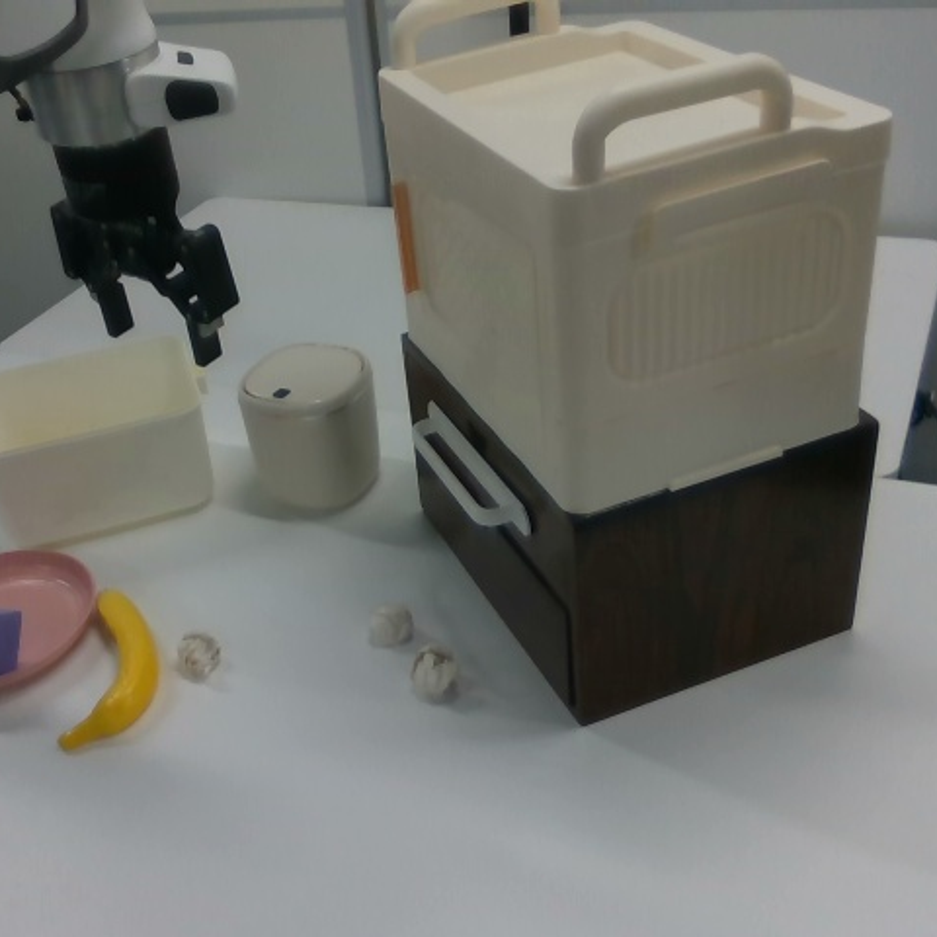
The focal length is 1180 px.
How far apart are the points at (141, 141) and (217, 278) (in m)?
0.099
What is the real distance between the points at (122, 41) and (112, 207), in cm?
10.5
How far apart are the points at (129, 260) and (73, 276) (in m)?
0.084
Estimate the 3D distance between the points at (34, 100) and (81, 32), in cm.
6.6
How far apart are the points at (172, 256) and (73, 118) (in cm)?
12.0
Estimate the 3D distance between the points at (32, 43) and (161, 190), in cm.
14.6
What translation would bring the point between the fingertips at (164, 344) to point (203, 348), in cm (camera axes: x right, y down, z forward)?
3.4, 0.7, -4.0
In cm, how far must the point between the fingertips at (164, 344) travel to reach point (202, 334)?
5.8
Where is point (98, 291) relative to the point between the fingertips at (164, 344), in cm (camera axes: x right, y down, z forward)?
-4.9, -3.9, 0.2
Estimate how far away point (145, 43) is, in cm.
73.0
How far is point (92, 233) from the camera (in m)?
0.828
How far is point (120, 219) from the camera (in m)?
0.770
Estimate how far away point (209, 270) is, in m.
0.783
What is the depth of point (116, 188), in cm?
75.7
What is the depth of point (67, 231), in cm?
84.4
